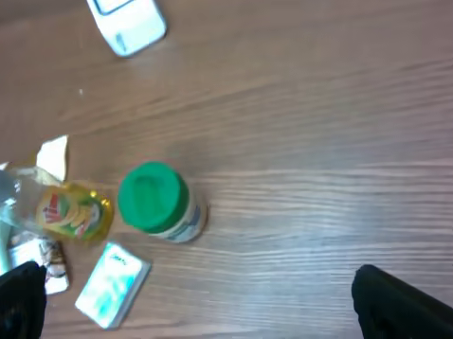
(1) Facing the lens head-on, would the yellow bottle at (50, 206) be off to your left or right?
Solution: Right.
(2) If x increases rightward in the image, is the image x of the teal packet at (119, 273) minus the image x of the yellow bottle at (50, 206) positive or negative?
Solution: Positive.
